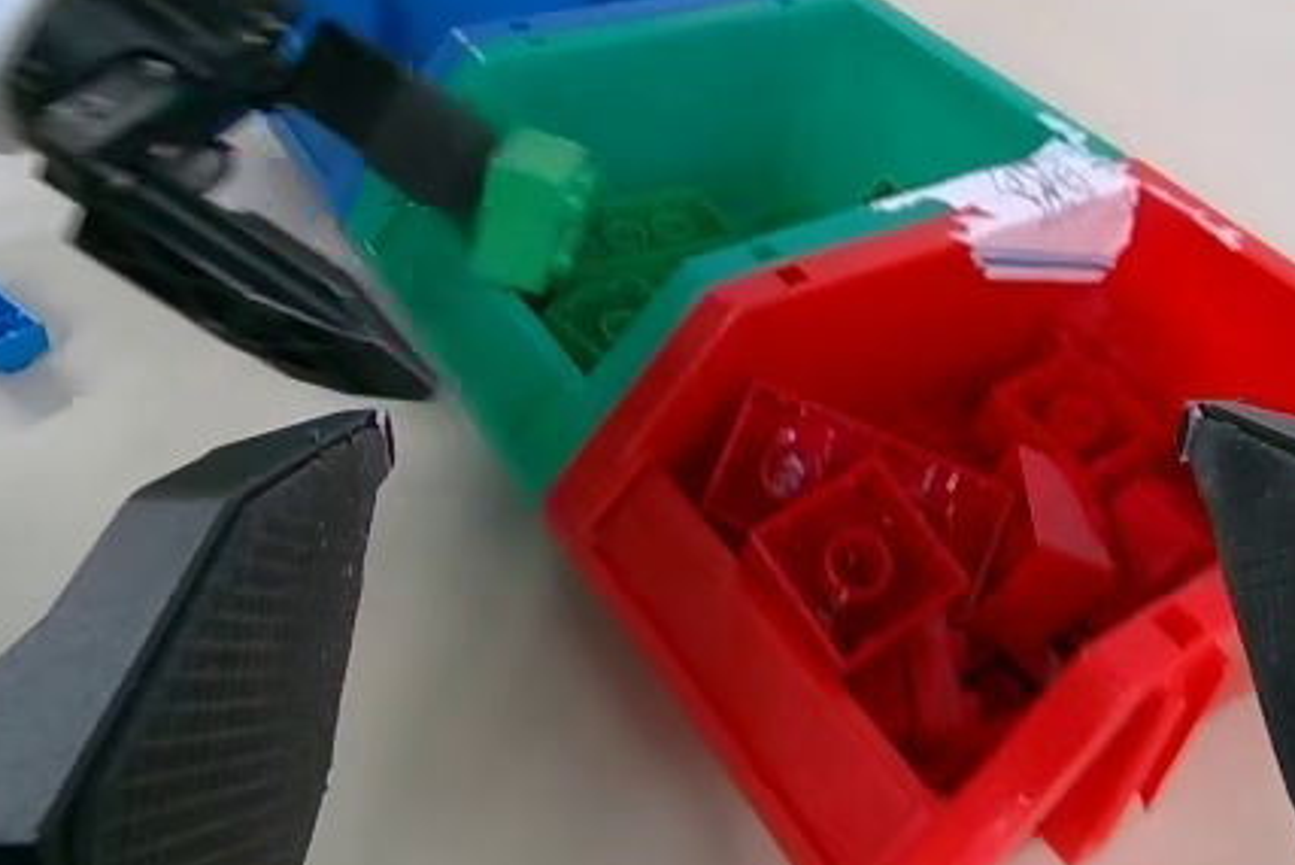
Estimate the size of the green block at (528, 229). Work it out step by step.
Actual size ≈ 3.6 cm
Endpoints: (514, 289), (552, 136)
Apparent size = √((552 - 514)² + (289 - 136)²) = 158 px
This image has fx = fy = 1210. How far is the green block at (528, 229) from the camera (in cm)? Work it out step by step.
Distance = focal length × actual size / apparent size = 1210 × 3.6 / 158 = 27.6 cm
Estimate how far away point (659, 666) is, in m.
0.233
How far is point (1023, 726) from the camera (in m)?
0.195
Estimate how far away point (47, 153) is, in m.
0.231
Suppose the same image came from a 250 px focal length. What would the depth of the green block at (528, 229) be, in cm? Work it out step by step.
Distance = focal length × actual size / apparent size = 250 × 3.6 / 158 = 5.7 cm
